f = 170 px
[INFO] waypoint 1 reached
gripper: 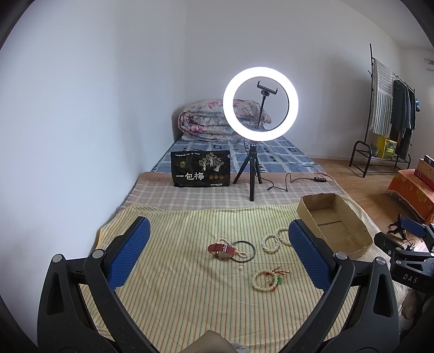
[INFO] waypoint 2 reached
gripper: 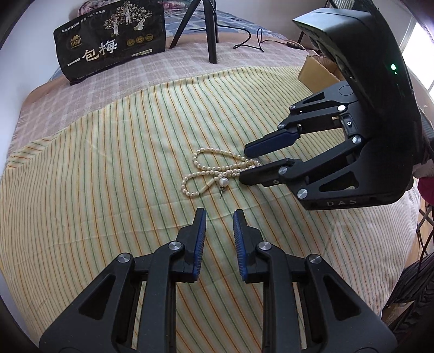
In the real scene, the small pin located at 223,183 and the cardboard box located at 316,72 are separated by 27.0 centimeters, point to point.
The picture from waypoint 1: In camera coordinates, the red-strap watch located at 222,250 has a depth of 34.1 centimeters.
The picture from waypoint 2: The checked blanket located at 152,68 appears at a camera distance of 24.1 centimeters.
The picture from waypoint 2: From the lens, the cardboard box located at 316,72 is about 22.6 centimeters away.
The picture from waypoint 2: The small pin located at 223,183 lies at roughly 14.8 centimeters from the camera.
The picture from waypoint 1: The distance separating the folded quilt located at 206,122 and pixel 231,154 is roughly 38.3 centimeters.
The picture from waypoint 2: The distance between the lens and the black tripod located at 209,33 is 24.2 centimeters.
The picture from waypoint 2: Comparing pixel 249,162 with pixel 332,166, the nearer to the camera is pixel 332,166.
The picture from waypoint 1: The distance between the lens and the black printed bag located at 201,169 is 65.5 centimeters.
